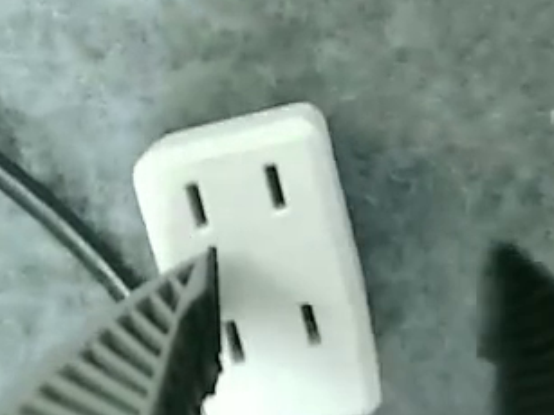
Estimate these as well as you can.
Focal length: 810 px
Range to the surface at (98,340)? ~102mm.
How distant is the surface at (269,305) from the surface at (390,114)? ~37mm.
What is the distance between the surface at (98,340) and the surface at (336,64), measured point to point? ~59mm.
